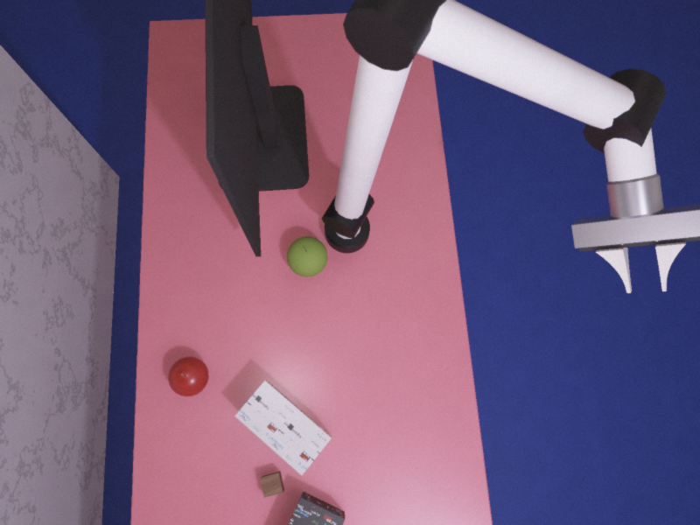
At what distance from the camera does the spot at (254, 55) appear? Round it. Use a full sentence.
Answer:
The camera sees the spot at (254, 55) at a depth of 0.77 m.
Can you tell me whether the monitor at pixel (236, 117) or the box at pixel (283, 427) is closer to the camera? Use a full sentence.
Answer:
Weighing the monitor at pixel (236, 117) against the box at pixel (283, 427) for camera distance, the nearer is the monitor.
How far back from the lens is the block at pixel (272, 484)? Round it. Use a full sentence.
Answer:
The z-distance from the camera to the block at pixel (272, 484) is 0.85 m.
Tell me the distance from the camera to the spot at (299, 412). Round it. Use a full sentence.
Answer:
The spot at (299, 412) appears at a camera distance of 0.84 m.
How far does the spot at (184, 393) lie from the point of view of this shot? Round it. Tell me briefly.
Answer:
The spot at (184, 393) is at a depth of 0.87 m.
Calculate the distance from the block at pixel (272, 484) to the box at pixel (283, 427). Round it. Use a full sentence.
Answer:
Going straight from the block at pixel (272, 484) to the box at pixel (283, 427) covers 0.10 m.
Which is farther out, the spot at (130, 399) or the spot at (422, 68)? Use a full sentence.
Answer:
Given the spot at (130, 399) and the spot at (422, 68), the farther one from the lens is the spot at (130, 399).
Find the real distance, not the image one, between the monitor at pixel (236, 117) and the spot at (254, 55). Round it. Use a full sentence.
Answer:
The real-world distance between the monitor at pixel (236, 117) and the spot at (254, 55) is approximately 0.14 m.
